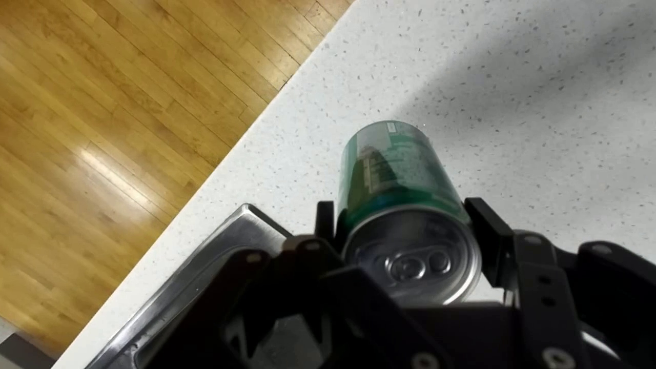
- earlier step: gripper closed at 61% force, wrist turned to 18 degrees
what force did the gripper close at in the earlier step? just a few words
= 61% force
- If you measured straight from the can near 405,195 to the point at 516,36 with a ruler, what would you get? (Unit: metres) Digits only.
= 0.190
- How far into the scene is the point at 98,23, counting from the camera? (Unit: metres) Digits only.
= 1.198
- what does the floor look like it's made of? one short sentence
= the floor looks like it's made of wood.
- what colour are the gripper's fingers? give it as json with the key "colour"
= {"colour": "black"}
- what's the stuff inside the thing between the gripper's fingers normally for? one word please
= drinking
